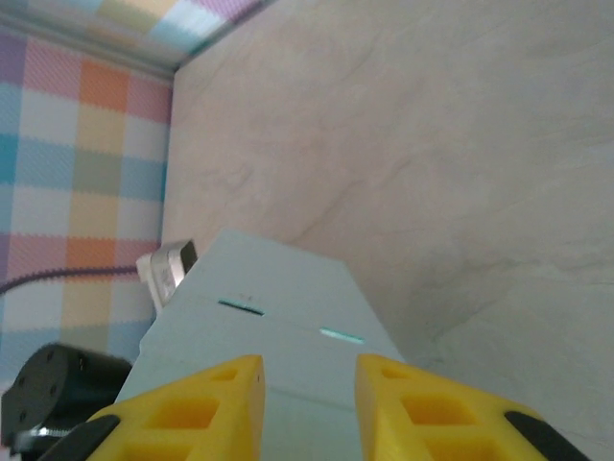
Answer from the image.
is the card seen at (278, 288) left of the jaws
Return a boolean. True
27 centimeters forward along the gripper axis — would that still leave it short of the card seen at (278, 288)? Return a boolean. False
